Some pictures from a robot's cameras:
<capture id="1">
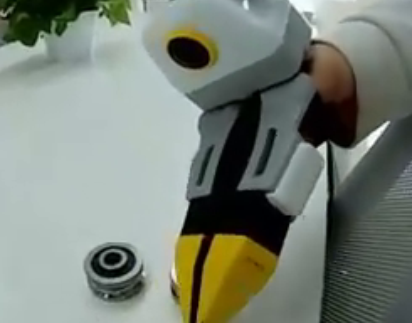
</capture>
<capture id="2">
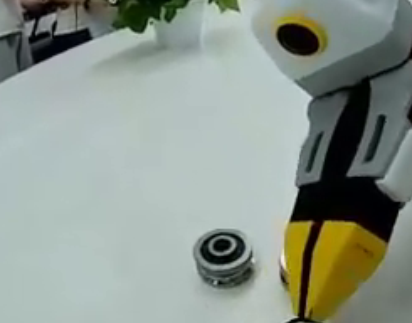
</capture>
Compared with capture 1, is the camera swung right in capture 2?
No
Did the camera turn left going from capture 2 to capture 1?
No
